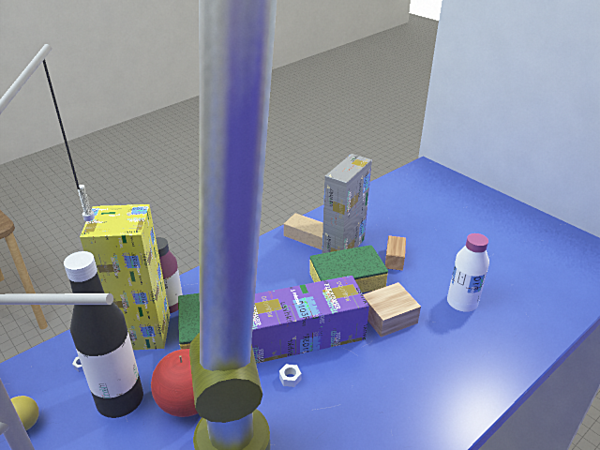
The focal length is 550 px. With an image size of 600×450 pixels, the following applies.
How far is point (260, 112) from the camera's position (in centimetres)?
39.0

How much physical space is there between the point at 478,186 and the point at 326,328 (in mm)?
560

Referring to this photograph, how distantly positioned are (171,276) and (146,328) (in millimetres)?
86

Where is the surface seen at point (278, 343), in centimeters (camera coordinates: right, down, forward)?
(-2.9, 16.2, 74.6)

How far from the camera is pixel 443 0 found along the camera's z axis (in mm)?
1055

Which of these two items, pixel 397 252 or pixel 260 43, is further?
pixel 397 252

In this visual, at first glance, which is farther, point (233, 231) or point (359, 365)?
point (359, 365)

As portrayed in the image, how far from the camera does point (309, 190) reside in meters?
2.801

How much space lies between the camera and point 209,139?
397 millimetres

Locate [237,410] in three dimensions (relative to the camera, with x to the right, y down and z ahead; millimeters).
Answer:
(-63, 187, 552)

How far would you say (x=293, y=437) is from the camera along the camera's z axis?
665 mm

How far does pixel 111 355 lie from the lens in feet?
2.054

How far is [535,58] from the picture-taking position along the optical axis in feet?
3.154

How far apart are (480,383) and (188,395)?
38.3cm

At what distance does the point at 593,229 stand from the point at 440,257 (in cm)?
30.3

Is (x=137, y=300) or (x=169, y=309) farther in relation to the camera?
(x=169, y=309)

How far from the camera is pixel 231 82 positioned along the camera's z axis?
36.8 cm
